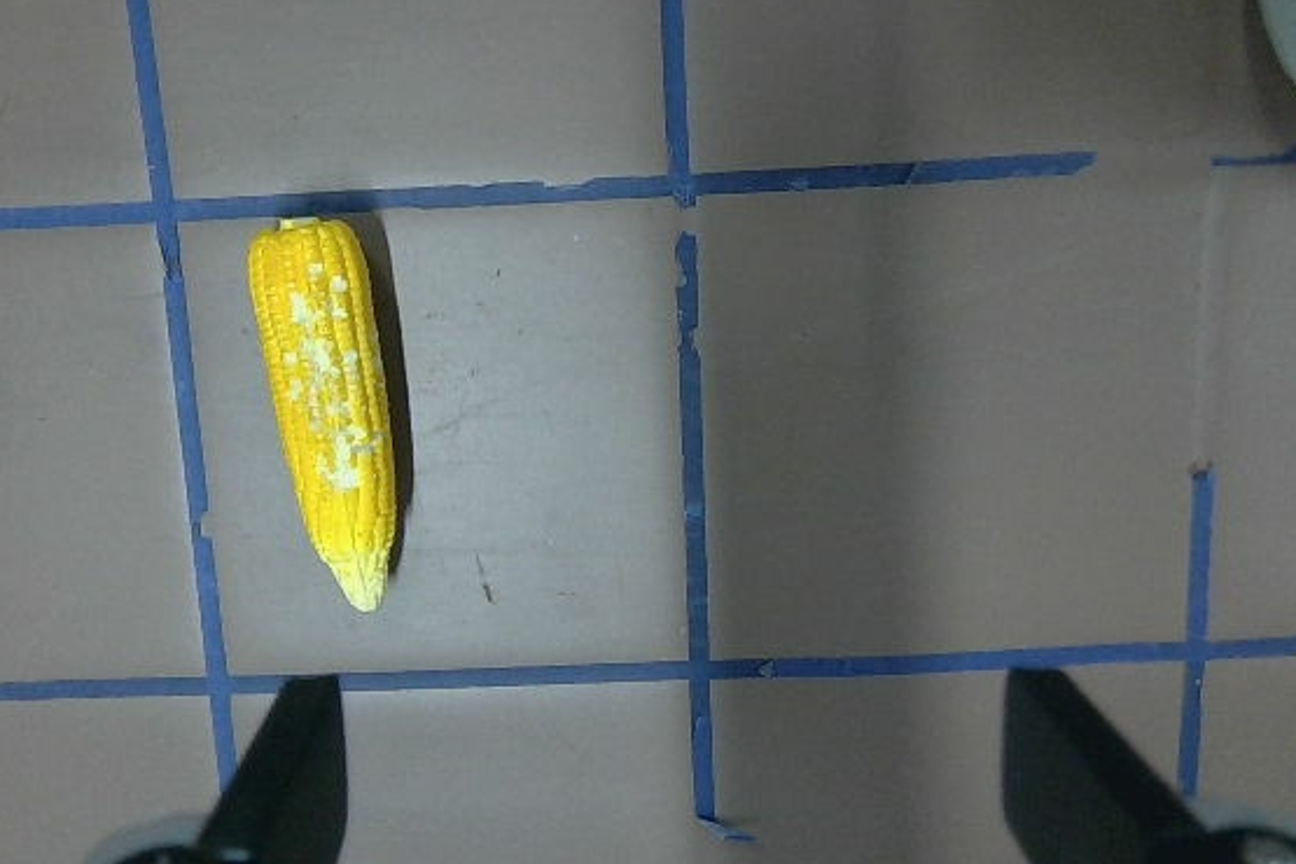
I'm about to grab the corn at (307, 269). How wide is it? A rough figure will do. 2 inches
